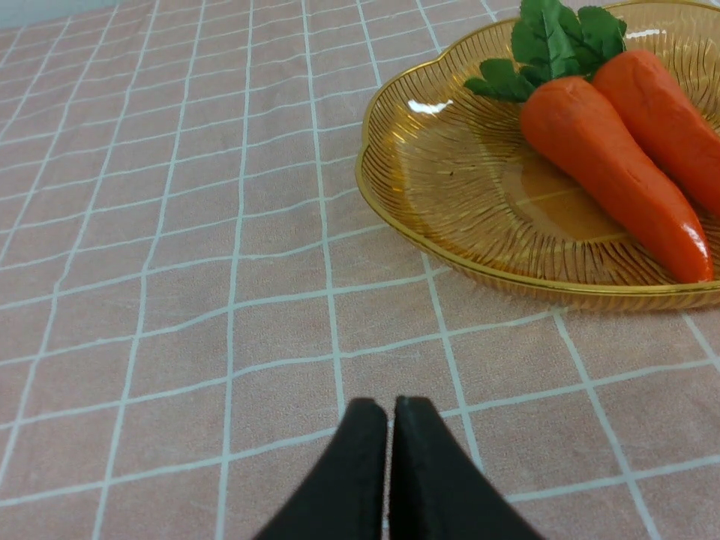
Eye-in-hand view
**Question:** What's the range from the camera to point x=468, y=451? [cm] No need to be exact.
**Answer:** approximately 25cm

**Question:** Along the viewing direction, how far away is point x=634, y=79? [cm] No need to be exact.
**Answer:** approximately 34cm

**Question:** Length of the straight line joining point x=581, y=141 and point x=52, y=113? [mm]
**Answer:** approximately 412mm

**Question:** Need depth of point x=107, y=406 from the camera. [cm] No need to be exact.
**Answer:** approximately 30cm

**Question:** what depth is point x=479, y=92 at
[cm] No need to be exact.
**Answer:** approximately 40cm

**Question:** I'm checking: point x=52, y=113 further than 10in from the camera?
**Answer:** yes

